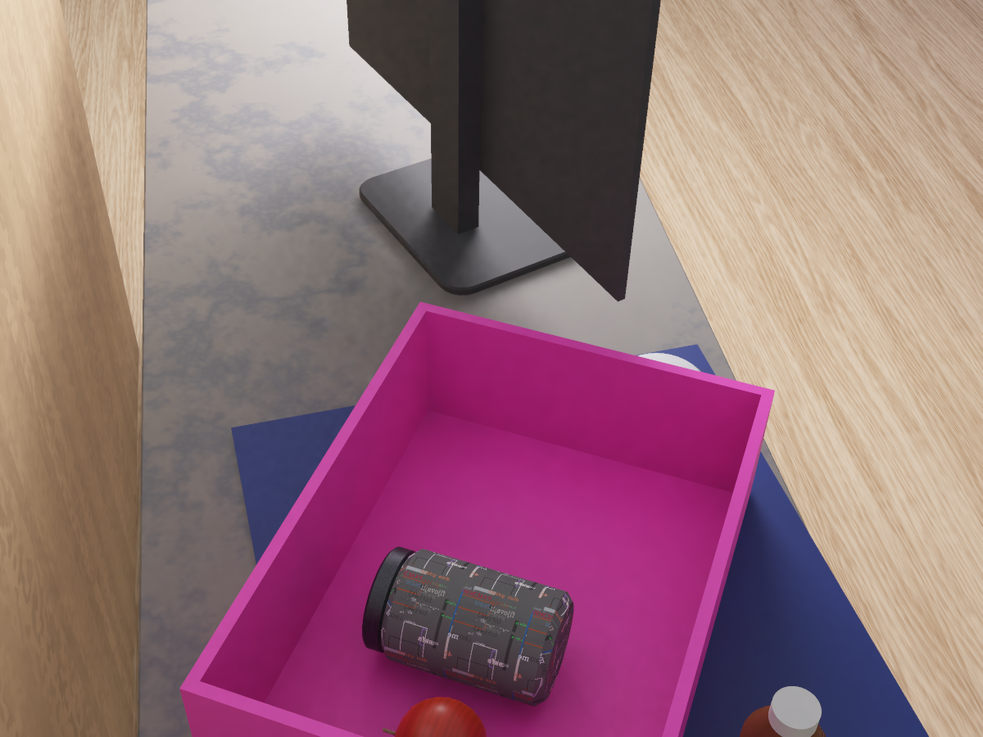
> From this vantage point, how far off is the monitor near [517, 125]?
1.19 m
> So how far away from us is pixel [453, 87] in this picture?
1.22 m
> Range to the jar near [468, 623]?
0.89 m
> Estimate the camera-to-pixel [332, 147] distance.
1.46 m
